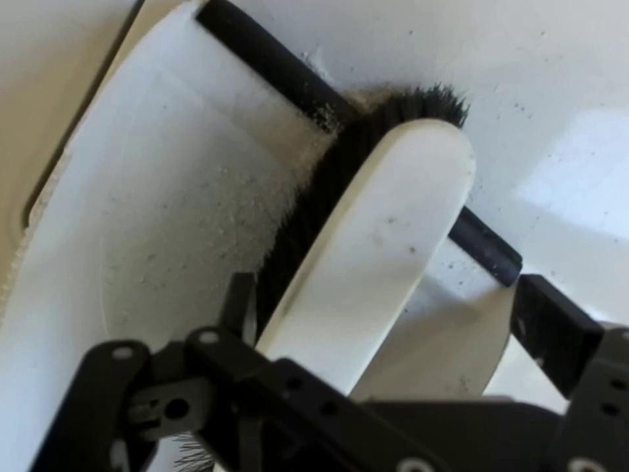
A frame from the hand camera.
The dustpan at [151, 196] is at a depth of 21.6 cm.
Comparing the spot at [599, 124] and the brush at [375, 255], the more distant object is the spot at [599, 124].
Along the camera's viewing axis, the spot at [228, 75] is 20.6 cm out.
